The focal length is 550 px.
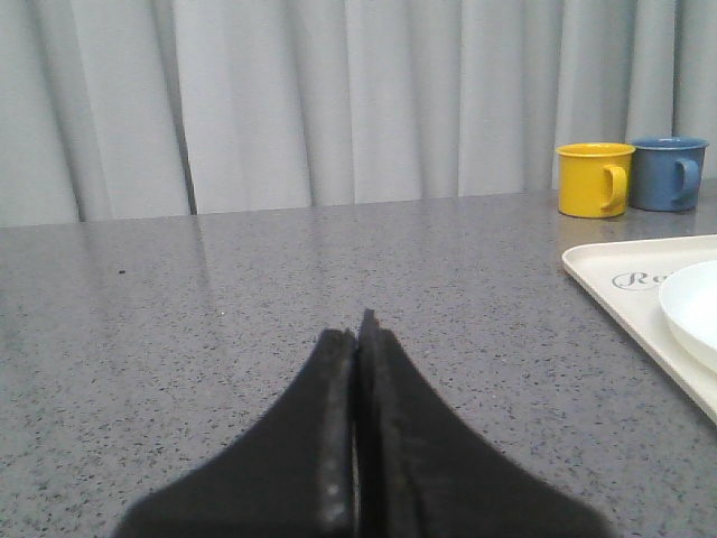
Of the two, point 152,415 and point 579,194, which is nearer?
point 152,415

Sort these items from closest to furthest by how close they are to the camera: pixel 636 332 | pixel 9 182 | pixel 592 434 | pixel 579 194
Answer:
pixel 592 434
pixel 636 332
pixel 579 194
pixel 9 182

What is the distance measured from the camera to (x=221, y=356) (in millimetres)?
351

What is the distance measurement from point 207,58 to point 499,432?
1.831 ft

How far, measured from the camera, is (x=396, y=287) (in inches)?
17.23

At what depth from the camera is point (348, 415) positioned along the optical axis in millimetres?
84

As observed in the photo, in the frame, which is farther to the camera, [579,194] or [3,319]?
[579,194]

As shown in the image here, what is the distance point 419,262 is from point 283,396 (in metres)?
0.41

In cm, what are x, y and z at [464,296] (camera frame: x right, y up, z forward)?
(7.8, -3.9, 41.0)

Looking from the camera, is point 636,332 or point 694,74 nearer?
point 636,332

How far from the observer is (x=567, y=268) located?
427 millimetres

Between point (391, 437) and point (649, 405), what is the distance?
9.59 inches

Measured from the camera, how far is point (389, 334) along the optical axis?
11.4 centimetres

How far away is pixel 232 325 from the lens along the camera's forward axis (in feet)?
1.30

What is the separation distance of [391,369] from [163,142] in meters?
0.66

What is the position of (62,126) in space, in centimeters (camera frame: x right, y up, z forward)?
(-37.1, 14.7, 69.2)

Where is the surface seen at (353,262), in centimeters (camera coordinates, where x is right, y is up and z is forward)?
(-0.6, -1.7, 50.4)

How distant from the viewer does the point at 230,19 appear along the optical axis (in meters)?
0.64

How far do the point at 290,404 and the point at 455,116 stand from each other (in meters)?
0.65

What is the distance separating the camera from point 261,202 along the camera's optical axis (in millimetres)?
715

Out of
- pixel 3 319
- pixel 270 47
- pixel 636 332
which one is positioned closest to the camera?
pixel 636 332

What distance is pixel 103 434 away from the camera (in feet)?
0.93

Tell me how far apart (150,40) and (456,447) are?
2.261 feet
